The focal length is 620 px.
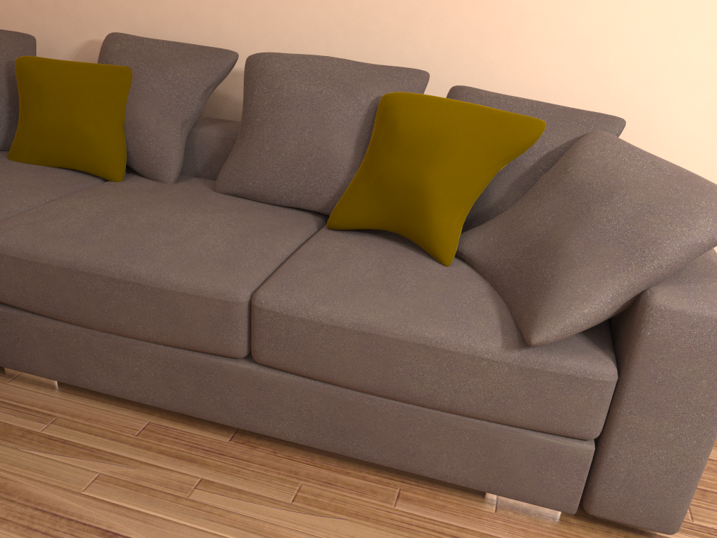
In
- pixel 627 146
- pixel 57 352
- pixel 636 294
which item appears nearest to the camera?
pixel 636 294

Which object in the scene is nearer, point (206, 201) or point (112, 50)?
point (206, 201)

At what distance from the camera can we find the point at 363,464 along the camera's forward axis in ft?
6.45

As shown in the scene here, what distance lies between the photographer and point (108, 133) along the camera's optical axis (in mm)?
2605

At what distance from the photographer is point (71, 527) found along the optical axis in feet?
5.43

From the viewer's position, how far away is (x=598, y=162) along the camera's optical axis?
181 cm

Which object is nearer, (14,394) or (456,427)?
(456,427)

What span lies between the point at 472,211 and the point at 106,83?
1640 mm

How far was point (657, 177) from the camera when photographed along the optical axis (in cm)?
166

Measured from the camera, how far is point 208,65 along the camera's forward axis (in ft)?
8.79

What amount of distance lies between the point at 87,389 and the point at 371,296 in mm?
1061

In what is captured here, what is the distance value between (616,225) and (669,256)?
0.51 ft

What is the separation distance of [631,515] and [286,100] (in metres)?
1.81

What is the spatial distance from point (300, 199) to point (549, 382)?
121 centimetres

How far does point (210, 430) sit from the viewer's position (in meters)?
2.06

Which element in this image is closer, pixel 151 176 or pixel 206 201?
pixel 206 201

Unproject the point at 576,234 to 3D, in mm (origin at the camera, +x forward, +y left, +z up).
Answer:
(1647, -579, 92)

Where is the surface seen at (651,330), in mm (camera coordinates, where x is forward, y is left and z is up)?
(1506, -711, -150)

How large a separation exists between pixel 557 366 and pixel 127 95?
2.09 meters

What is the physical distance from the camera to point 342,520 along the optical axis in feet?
5.76

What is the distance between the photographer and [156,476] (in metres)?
1.85

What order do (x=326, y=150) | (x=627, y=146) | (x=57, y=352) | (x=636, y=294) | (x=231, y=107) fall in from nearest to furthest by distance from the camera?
(x=636, y=294)
(x=627, y=146)
(x=57, y=352)
(x=326, y=150)
(x=231, y=107)

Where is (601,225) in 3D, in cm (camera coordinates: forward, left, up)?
(162, -63, 11)
